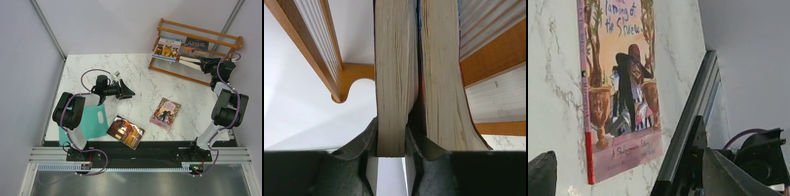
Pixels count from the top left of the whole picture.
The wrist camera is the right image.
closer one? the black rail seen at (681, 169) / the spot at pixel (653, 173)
spot at pixel (653, 173)
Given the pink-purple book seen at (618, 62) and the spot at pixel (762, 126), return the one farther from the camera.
spot at pixel (762, 126)
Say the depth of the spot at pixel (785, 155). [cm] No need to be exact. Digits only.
53
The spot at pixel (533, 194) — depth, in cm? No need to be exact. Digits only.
11
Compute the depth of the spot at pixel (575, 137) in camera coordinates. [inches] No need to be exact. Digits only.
12
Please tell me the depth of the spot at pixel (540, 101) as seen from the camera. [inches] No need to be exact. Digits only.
10
